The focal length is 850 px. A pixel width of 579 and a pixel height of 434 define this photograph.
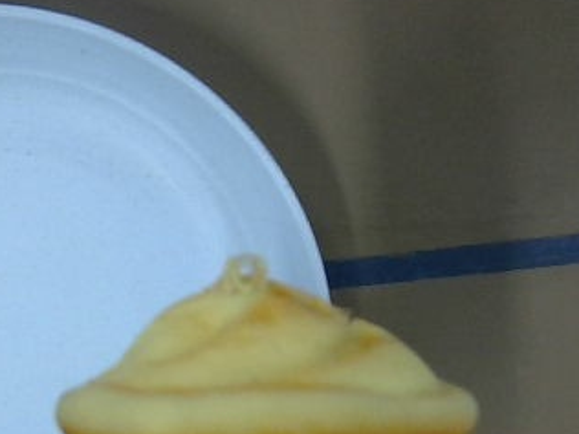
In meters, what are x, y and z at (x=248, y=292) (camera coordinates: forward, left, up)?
(0.123, 0.006, -0.011)

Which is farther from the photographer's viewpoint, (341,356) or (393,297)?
(393,297)

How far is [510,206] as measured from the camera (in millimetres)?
283

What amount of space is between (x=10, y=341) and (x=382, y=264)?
12.6 centimetres

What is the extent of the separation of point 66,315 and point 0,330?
2.3cm

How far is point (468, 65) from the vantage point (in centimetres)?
27.3

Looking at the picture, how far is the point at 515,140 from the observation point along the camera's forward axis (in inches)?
10.97

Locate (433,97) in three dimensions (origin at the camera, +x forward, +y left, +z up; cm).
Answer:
(27.4, -4.4, 3.6)

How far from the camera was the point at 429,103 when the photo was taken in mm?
274

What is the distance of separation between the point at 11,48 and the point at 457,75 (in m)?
0.134

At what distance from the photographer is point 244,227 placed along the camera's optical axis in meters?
0.267

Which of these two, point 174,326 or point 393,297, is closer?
point 174,326

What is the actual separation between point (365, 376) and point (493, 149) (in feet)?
0.581

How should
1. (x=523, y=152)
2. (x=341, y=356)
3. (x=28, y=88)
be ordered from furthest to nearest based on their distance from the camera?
(x=523, y=152) > (x=28, y=88) > (x=341, y=356)

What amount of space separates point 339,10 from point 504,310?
0.111m

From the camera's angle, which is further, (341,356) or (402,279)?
(402,279)

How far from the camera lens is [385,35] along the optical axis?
0.883 feet

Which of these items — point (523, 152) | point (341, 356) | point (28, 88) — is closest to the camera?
point (341, 356)

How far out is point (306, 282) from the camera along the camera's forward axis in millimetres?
257

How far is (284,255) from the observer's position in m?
0.260

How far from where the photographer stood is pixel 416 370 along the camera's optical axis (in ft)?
0.402

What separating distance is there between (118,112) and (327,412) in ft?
0.572

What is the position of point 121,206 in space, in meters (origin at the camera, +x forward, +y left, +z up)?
(0.269, 0.053, 0.004)
